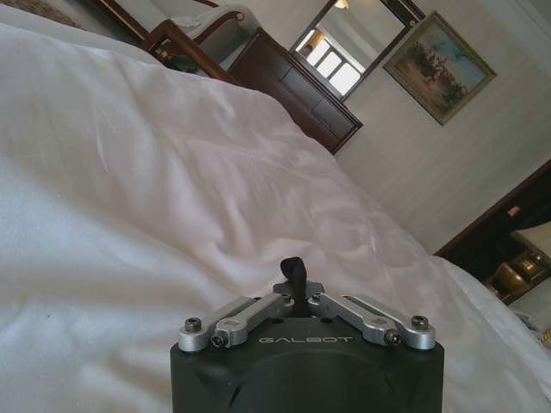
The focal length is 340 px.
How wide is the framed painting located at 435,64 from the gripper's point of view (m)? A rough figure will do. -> 0.81 metres
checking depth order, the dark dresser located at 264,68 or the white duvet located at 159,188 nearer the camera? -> the white duvet
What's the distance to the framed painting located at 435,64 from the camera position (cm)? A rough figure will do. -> 308 centimetres
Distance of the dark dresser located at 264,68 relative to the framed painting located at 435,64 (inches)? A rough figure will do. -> 62 inches
